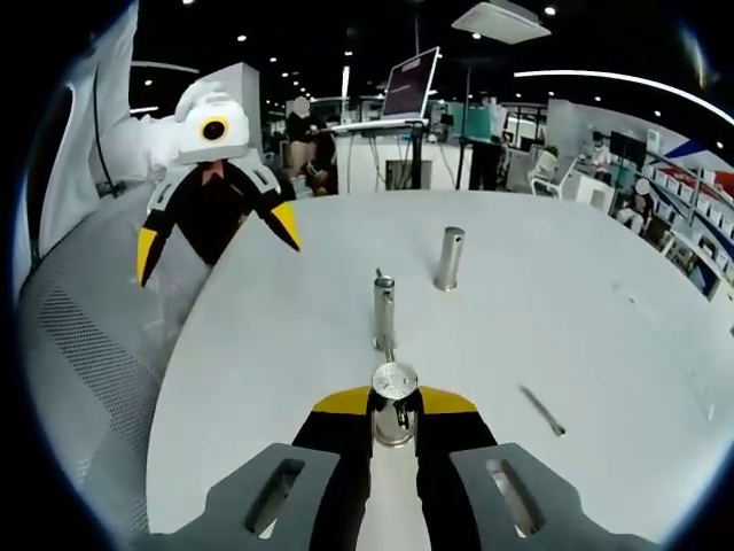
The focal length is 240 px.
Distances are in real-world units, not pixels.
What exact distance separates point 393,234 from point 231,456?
0.334 meters

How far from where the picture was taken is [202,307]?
224mm

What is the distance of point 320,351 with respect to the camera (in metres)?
0.186

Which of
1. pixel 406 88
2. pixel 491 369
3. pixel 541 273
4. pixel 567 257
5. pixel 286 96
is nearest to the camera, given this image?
pixel 491 369

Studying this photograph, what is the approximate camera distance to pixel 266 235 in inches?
14.49

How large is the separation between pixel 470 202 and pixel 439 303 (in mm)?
374

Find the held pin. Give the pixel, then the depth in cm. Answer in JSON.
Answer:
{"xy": [392, 382], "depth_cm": 10.1}

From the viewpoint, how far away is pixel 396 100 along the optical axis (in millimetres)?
659

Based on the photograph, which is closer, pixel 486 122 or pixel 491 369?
pixel 491 369

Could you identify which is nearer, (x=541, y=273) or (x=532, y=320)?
(x=532, y=320)

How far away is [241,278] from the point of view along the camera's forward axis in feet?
0.884

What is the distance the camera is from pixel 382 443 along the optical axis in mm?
125

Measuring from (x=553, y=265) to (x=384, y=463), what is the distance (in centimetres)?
33.6

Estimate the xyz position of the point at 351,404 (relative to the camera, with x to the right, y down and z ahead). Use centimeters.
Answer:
(-1.2, 5.0, 9.0)

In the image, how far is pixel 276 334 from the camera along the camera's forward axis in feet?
0.652

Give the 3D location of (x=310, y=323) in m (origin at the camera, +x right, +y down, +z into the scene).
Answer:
(-0.064, 0.038, 0.212)

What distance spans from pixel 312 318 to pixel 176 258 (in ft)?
0.699

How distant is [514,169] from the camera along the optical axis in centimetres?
296.7

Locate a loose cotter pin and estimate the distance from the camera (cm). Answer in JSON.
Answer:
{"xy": [539, 409], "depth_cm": 13.3}
